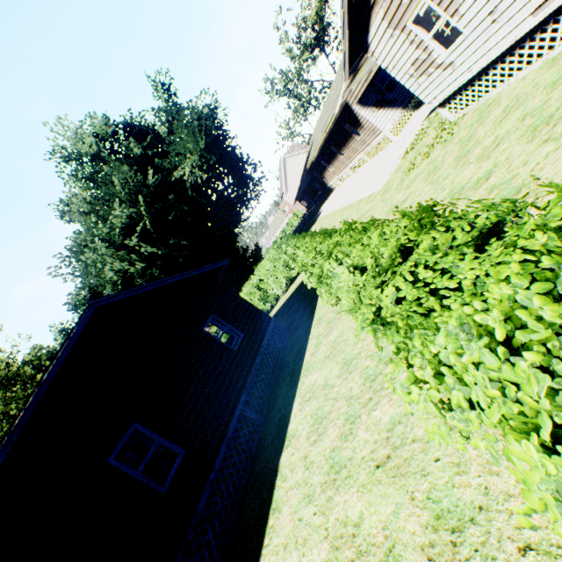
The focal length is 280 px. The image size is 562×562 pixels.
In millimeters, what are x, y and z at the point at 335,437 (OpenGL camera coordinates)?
(1086, -3153, -5652)

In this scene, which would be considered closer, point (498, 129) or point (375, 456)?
point (375, 456)

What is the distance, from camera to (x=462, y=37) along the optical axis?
7.98 metres

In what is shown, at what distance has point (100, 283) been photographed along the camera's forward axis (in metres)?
28.0

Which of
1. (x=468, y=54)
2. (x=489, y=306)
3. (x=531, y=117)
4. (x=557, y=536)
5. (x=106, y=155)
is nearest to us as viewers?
(x=489, y=306)

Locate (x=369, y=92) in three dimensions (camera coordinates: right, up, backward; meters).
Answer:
(5.90, 12.59, -18.78)

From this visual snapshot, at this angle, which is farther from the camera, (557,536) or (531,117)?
(531,117)

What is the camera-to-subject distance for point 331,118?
1905 cm

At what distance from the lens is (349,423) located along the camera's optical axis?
5527 mm

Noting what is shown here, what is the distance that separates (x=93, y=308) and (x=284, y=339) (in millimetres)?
8202

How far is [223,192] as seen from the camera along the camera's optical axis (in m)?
32.0

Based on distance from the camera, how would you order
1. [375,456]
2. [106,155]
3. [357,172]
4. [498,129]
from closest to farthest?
[375,456], [498,129], [357,172], [106,155]

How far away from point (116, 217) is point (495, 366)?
27842 millimetres

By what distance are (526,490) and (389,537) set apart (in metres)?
3.48

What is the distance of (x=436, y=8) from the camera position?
772 cm

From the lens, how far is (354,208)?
18.1 m

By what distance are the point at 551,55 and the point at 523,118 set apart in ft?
7.57

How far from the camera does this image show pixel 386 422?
15.3ft

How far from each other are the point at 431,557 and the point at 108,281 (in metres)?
31.9

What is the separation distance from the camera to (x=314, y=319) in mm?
11484

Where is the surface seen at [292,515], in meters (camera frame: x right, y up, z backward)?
(0.23, -4.48, -5.36)

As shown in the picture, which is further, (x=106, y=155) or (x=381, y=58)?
(x=106, y=155)

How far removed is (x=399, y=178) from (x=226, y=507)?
14.0 m
